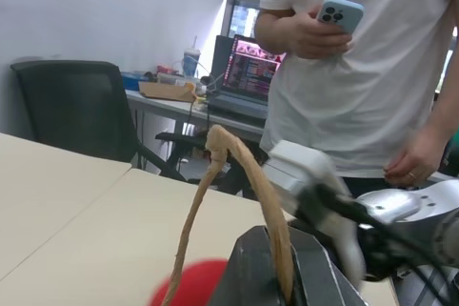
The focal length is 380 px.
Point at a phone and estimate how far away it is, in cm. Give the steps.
Pixel: (338, 11)
Edge pixels: (322, 5), (359, 21)
Apparent size = √((359 − 322)² + (21 − 5)²) = 40 px
Real size ≈ 7.9 cm
Distance = focal length × real size ÷ apparent size = 380 × 7.9 ÷ 40 = 75.0 cm
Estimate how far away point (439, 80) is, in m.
0.838
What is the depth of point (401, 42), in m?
0.787
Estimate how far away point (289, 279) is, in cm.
6.7
